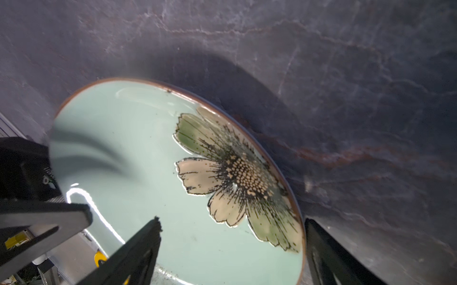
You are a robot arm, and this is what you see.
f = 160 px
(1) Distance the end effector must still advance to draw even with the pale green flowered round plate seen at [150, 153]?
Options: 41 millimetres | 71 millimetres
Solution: 41 millimetres
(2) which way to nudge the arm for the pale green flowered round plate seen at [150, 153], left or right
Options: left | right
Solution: left
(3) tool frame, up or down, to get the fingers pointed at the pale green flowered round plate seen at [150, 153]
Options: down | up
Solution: up
